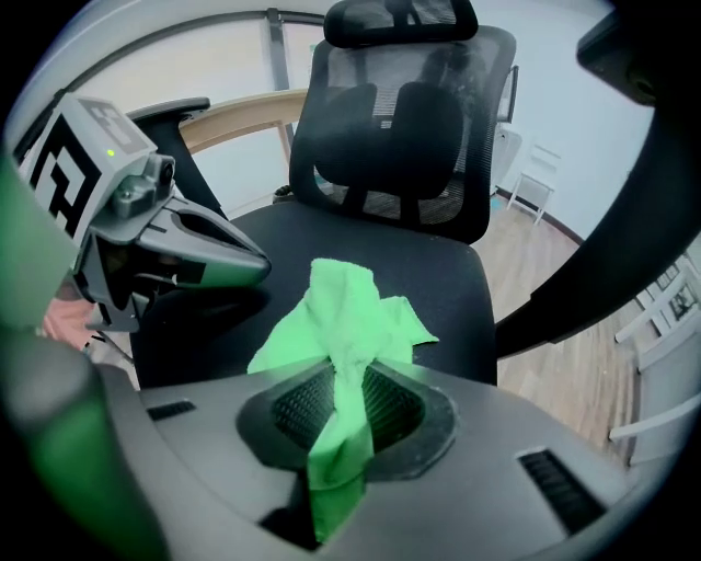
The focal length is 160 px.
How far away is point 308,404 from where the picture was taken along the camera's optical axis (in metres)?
0.076

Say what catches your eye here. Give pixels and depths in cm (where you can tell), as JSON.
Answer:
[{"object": "seat", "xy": [438, 275], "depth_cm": 18.7}, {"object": "cloth", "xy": [348, 319]}]

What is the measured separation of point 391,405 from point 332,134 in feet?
1.492

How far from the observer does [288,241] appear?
10.12 inches

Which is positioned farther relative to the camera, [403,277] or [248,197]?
[248,197]

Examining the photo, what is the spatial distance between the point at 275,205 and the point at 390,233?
29.0cm

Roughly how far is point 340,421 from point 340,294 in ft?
0.312

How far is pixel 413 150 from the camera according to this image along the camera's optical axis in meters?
0.253

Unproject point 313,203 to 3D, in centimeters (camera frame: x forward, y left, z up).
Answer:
(43.7, 10.6, 20.8)

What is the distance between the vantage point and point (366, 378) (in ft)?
0.324

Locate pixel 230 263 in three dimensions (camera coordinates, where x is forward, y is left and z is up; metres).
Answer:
(0.108, 0.090, 0.010)

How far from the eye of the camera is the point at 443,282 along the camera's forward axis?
178mm

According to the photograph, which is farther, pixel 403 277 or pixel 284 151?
pixel 284 151

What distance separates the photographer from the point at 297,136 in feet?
1.059

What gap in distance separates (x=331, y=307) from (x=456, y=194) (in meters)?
0.305

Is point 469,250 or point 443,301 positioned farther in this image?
point 469,250

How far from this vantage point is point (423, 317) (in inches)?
5.66

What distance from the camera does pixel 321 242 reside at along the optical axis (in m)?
0.258
